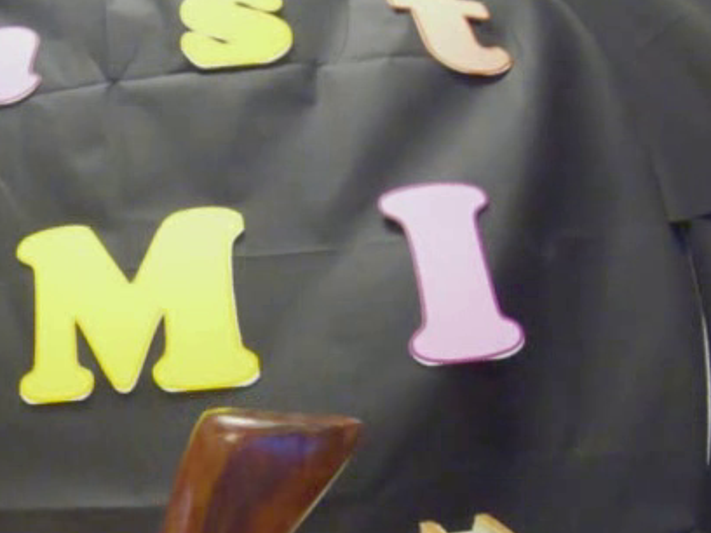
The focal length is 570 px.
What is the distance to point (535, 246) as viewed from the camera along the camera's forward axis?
87.6 cm

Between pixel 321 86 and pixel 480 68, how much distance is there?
1.054 feet

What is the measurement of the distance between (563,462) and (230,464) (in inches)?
32.23

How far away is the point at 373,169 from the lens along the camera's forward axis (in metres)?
0.90

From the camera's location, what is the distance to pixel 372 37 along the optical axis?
1.01 metres

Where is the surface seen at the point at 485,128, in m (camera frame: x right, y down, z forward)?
(0.240, -0.287, 0.953)

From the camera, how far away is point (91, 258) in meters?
0.81

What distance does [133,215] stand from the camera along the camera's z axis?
83.6 cm

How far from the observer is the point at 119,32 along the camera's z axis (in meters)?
0.95

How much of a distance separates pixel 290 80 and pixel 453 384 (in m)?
0.63

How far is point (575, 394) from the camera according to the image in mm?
804

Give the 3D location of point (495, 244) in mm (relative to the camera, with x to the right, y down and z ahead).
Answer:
(222, -48, 866)

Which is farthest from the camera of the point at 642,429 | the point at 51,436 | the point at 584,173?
the point at 584,173

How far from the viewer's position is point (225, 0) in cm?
100.9

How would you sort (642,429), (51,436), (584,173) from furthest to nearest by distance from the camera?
(584,173), (642,429), (51,436)

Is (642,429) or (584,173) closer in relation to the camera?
(642,429)

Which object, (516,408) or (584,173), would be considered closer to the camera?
(516,408)

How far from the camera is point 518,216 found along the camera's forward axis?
0.89 meters

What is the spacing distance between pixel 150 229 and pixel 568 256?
66.7 centimetres

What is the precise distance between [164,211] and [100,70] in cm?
37.5

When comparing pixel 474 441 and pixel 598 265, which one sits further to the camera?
pixel 598 265

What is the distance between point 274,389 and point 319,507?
0.660ft

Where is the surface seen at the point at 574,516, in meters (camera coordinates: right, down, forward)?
(0.370, 0.398, 0.746)
